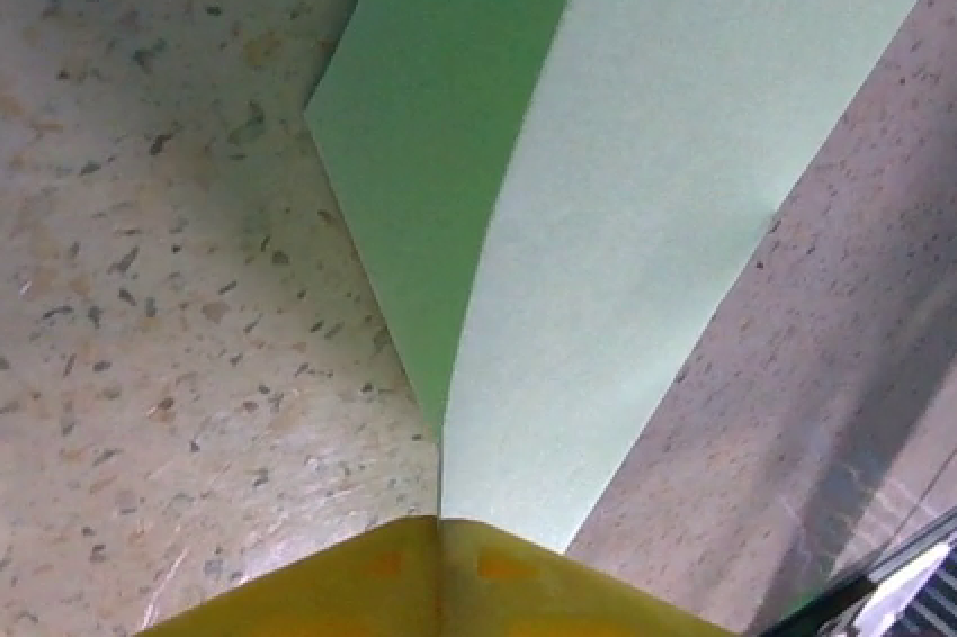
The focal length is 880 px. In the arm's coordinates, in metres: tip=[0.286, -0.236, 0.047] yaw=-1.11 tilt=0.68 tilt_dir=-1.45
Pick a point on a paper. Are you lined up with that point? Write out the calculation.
Paper: pixel (694, 88)
Where the gripper would land if it went straight down: (266, 360)
Error right in the image ≈ 0.070 m
Error up in the image ≈ 0.021 m
Image right, in the arm's axes = (cos(yaw), sin(yaw)) = (cos(-1.11), sin(-1.11)) = (0.445, -0.896)
Image up, in the arm's axes = (-sin(yaw), cos(yaw)) = (0.896, 0.445)
Move = error right · image right + error up · image up = 0.070 · (0.445, -0.896) + 0.021 · (0.896, 0.445) = (0.050, -0.053) m
Goal = tip + move = (0.286, -0.236) + (0.050, -0.053) = (0.336, -0.289) m
Length of the move = √(0.050² + (-0.053)²) = 0.073 m
Lined up (within 0.02 m)? 0.073 ≥ 0.02, so no
